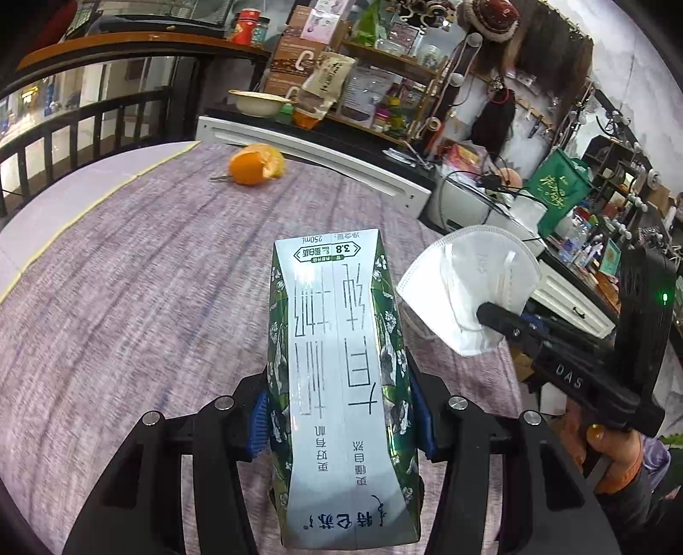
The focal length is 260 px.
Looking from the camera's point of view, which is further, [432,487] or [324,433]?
[432,487]

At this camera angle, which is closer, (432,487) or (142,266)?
(432,487)

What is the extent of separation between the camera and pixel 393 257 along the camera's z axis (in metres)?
0.357

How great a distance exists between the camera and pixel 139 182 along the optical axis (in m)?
0.290

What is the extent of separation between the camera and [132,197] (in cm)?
26.2

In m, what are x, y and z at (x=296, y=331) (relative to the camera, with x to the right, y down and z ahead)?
(-0.017, 0.016, 0.092)

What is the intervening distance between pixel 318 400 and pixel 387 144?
893mm

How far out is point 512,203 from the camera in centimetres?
67.0

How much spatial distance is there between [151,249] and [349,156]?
607mm

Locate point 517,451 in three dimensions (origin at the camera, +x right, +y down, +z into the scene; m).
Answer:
(0.053, 0.050, 0.054)

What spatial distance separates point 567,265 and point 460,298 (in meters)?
0.971

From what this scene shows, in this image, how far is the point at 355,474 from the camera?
2.60 inches

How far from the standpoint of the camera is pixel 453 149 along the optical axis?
78.2 cm

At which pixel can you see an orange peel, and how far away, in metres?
(256, 165), 0.338 metres

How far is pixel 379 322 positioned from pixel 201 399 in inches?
5.34

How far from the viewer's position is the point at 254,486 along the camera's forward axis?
11.7 cm

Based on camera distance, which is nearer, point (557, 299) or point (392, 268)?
point (392, 268)

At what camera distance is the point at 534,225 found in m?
0.646
